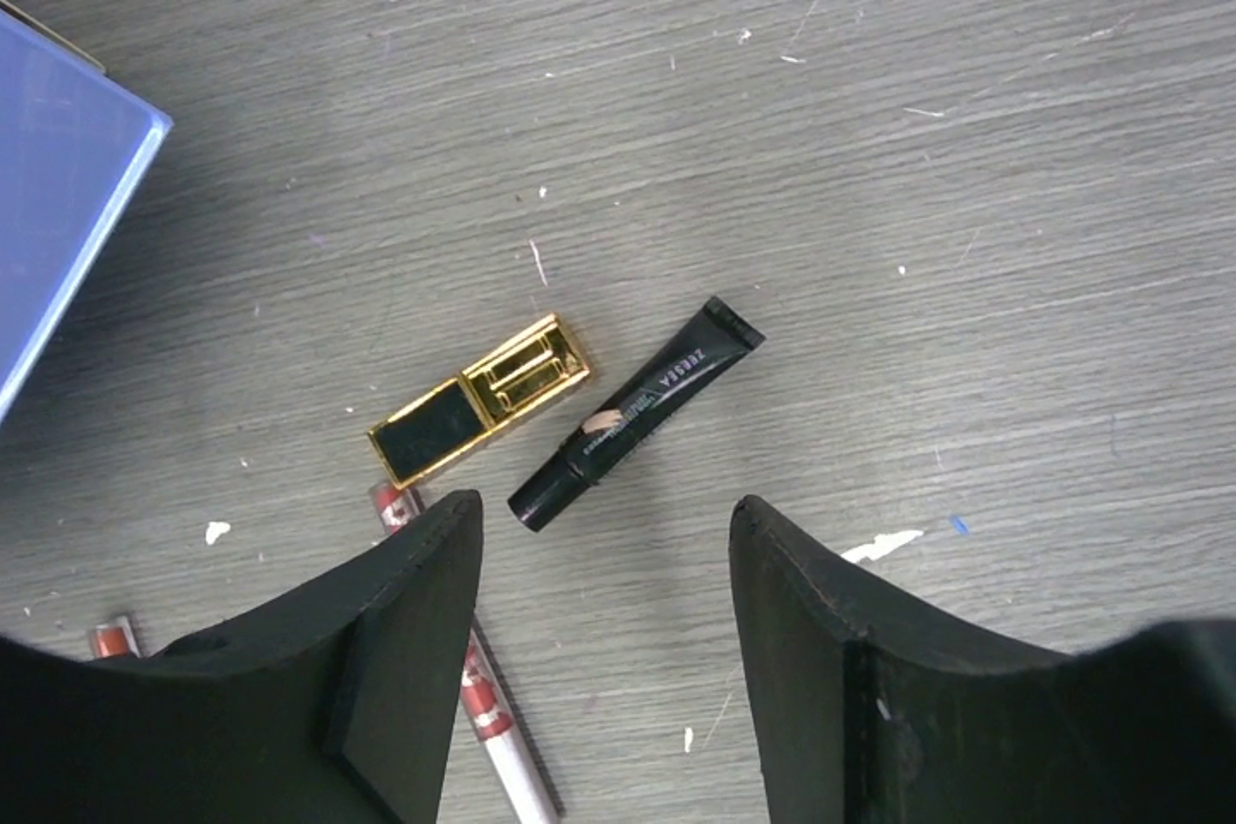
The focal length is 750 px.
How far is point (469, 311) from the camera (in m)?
0.261
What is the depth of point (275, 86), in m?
0.270
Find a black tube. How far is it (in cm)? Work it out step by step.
Location: (718, 339)
Endpoints: (526, 524), (739, 317)
Span in the image = √((739 - 526)² + (524 - 317)²) = 297 px
Real span ≈ 9.6 cm
Distance = focal length × real span / span in the image = 750 × 9.6 / 297 = 24.2 cm
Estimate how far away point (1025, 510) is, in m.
0.240
